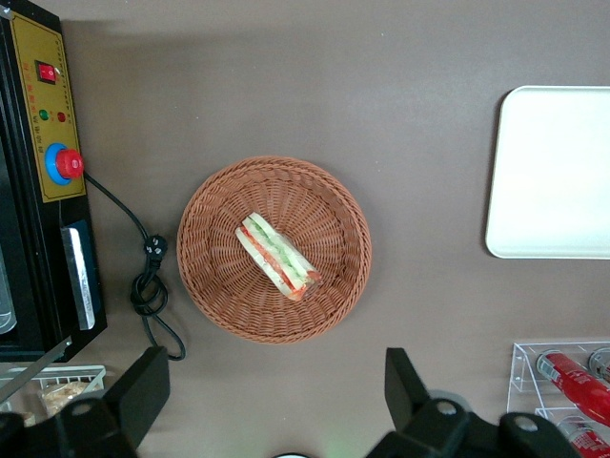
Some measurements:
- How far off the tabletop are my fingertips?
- To bring its tips level with the tabletop, the hand must descend 0.444 m.
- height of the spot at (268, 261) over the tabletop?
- The spot at (268, 261) is 0.095 m above the tabletop.
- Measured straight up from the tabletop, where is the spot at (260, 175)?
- Relative to the tabletop, the height of the spot at (260, 175) is 0.033 m.
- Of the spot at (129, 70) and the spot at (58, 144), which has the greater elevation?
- The one that's higher is the spot at (58, 144).
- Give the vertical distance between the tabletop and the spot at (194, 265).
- Relative to the tabletop, the height of the spot at (194, 265) is 0.041 m.
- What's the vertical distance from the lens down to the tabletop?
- The camera is 0.591 m above the tabletop.
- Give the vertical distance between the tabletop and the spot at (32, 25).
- The spot at (32, 25) is 0.076 m above the tabletop.
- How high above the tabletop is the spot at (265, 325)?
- The spot at (265, 325) is 0.037 m above the tabletop.
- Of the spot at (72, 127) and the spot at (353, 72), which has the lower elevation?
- The one that's lower is the spot at (353, 72).
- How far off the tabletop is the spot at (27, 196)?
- Measured up from the tabletop, the spot at (27, 196) is at 0.134 m.
